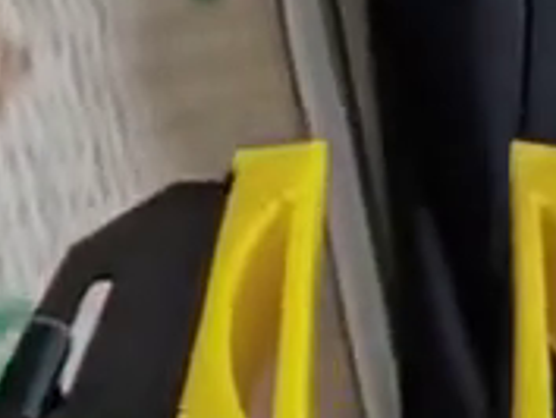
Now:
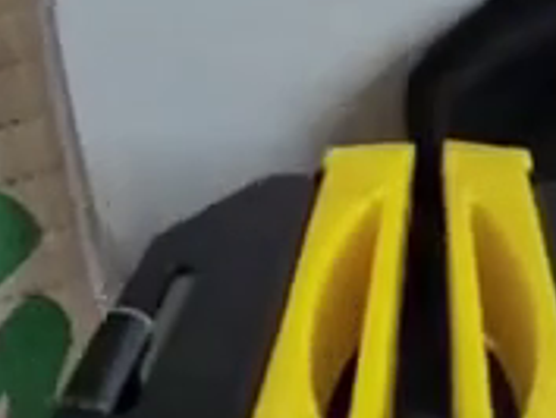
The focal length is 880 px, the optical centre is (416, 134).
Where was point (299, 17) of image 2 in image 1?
out of view
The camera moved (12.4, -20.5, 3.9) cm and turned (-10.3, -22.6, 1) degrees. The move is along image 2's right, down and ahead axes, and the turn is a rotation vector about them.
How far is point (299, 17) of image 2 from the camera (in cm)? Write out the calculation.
Same point in image 1: out of view, so can't triangulate
Depth: about 19.7 cm
